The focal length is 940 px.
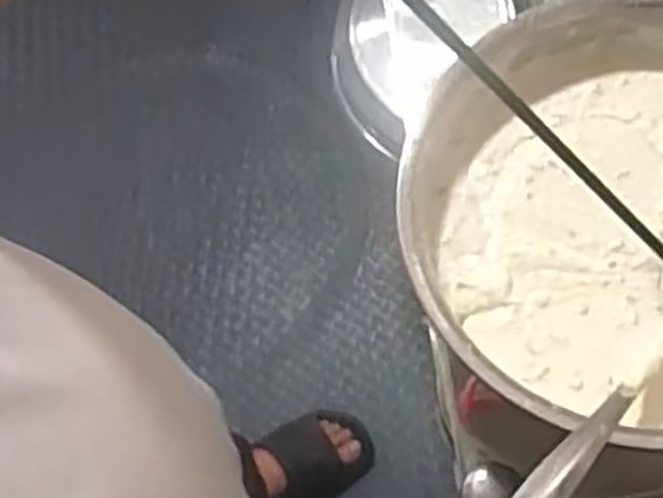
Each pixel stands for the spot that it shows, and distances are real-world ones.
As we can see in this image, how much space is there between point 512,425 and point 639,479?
8.6 cm

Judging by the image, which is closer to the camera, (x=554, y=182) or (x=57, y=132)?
(x=554, y=182)

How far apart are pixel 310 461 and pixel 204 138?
0.58 metres

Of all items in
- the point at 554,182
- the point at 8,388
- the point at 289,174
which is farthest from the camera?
the point at 289,174

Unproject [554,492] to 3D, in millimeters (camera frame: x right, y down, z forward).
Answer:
(109, 119, 454)

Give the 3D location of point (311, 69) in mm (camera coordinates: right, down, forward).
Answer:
(-30, -301, 1573)

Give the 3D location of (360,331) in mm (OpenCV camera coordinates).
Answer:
(46, 124, 1421)

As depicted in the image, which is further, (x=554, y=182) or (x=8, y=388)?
(x=554, y=182)

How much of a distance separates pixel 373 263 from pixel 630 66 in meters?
0.88

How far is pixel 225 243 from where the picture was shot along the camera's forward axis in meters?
1.51

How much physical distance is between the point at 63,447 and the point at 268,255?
1.17 metres

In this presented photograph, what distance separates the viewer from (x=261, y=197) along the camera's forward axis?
1.53 m

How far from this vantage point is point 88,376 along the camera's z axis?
0.36m

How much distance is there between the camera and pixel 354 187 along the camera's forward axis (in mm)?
1500

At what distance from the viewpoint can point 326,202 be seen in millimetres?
1507

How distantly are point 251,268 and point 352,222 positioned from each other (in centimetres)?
17.4

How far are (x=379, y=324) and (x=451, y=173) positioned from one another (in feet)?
2.79

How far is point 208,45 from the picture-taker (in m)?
1.61

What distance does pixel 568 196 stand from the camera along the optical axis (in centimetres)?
57.2

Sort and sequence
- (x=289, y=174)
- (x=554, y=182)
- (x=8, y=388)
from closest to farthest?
(x=8, y=388)
(x=554, y=182)
(x=289, y=174)

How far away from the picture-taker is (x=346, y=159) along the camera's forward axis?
4.997 ft

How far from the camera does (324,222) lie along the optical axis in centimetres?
149.4
